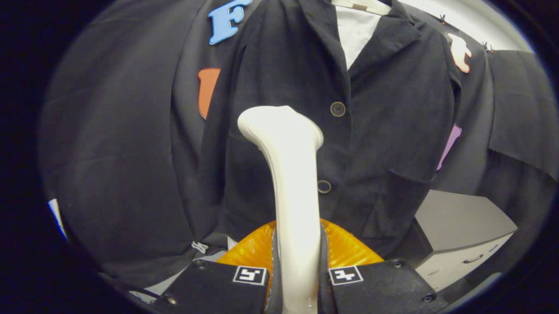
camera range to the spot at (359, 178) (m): 0.230
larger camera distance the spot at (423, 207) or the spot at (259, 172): spot at (423, 207)
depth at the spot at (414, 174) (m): 0.215
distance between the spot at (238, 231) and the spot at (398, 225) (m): 0.290
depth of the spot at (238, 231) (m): 0.295
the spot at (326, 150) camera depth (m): 0.225
